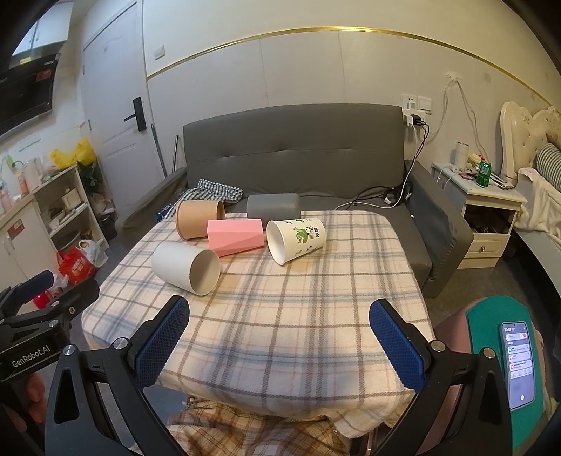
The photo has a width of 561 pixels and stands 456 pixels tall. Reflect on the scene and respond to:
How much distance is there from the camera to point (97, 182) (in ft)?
4.618

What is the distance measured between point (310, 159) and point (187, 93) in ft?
2.763

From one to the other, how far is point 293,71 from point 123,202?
1.790m

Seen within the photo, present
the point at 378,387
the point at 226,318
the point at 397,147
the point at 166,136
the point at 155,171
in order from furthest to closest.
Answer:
1. the point at 155,171
2. the point at 166,136
3. the point at 397,147
4. the point at 226,318
5. the point at 378,387

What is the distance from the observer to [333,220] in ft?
1.480

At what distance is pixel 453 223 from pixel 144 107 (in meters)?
1.775

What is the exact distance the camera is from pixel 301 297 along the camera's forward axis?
29.1cm

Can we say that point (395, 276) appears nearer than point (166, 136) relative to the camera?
Yes

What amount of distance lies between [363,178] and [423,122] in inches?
17.38

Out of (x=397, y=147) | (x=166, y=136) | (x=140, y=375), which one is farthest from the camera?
(x=166, y=136)

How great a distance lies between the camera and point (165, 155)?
1259 millimetres

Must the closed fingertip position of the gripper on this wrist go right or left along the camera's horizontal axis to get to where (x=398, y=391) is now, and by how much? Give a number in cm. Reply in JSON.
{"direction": "right", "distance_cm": 12.3}

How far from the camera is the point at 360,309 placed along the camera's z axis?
0.851 ft

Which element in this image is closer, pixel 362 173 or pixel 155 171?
pixel 362 173

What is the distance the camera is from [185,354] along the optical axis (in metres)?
0.223

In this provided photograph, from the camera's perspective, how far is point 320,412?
17.2 centimetres

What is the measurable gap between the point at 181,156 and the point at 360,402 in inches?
56.92

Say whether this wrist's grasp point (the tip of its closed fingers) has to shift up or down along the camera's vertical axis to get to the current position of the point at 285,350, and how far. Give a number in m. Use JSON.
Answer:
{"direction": "down", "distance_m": 0.096}

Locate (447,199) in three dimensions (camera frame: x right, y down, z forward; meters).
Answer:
(0.609, -0.134, 0.605)

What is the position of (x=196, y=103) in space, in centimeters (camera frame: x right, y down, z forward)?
(-49.1, -77.1, 102.2)

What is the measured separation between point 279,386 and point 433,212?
28.81 inches

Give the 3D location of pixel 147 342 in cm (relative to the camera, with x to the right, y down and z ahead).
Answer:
(-5.2, 4.2, 6.5)

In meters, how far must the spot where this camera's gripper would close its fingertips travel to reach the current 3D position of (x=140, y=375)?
0.093

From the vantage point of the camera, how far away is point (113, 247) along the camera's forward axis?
149.4 cm

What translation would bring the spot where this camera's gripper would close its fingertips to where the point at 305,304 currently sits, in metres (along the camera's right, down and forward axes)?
(0.032, 0.056, 0.151)

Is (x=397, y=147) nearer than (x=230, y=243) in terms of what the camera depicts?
No

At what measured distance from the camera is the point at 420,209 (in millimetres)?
725
